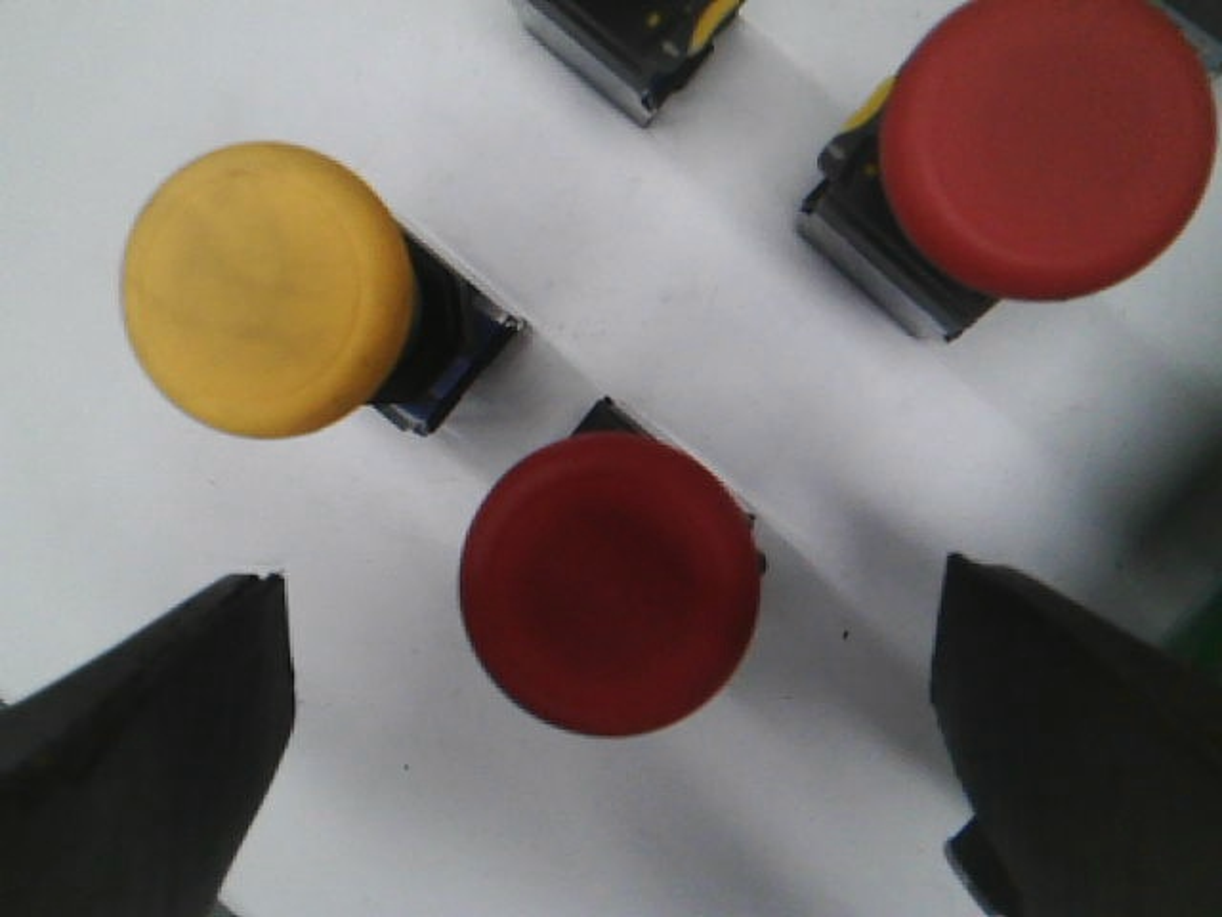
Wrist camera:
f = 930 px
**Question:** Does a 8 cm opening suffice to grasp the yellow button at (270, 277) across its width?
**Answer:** Yes

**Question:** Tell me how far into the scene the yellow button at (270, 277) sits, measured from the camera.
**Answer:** Approximately 119 mm

